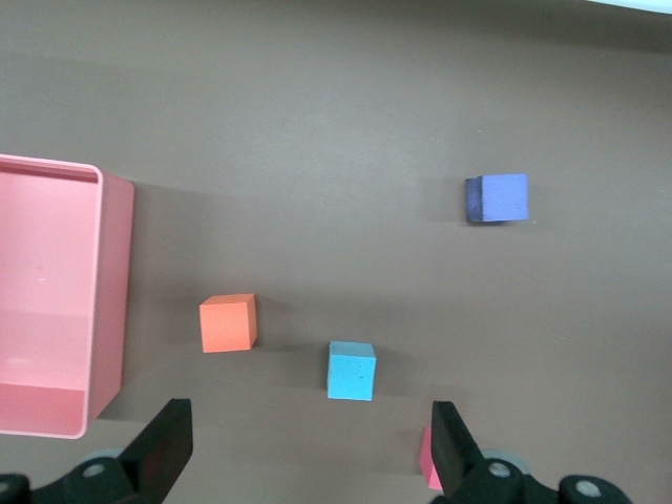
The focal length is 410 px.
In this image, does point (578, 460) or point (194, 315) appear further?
point (578, 460)

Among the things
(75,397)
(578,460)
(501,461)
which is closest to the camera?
(501,461)

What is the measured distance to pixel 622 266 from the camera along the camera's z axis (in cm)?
59.3

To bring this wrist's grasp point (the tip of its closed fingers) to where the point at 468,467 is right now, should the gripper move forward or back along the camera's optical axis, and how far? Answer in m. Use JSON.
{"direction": "back", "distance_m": 0.051}

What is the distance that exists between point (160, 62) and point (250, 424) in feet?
1.701

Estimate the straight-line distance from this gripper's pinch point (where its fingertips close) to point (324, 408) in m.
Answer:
0.460

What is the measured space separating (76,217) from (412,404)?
54.0cm

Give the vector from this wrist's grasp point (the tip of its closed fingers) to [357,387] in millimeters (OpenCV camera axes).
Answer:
(34, 109, 367)

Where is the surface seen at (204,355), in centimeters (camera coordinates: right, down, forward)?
(-19.3, 14.1, 57.9)

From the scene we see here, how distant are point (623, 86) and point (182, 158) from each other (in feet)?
2.041

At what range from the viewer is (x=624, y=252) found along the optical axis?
1.940ft

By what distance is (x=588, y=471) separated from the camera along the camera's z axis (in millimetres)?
623

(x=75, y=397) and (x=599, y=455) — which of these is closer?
(x=75, y=397)

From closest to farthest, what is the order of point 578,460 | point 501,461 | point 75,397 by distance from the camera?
point 501,461 → point 75,397 → point 578,460

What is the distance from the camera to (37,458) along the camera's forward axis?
0.582 m

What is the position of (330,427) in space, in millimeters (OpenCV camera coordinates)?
(-13, 252, 598)

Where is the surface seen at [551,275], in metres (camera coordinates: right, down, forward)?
(0.309, 0.028, 0.590)

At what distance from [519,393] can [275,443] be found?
0.370m

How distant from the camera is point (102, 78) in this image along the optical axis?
535 mm

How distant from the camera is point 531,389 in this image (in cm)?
60.6

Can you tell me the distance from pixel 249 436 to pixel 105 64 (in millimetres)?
551

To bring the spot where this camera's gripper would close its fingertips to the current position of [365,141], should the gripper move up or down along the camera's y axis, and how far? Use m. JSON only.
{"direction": "up", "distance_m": 0.221}

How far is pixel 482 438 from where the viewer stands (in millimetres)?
610

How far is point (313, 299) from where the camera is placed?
1.896 ft

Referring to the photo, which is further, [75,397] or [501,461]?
[75,397]

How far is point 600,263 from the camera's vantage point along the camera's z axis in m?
0.591

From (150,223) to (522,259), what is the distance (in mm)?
527
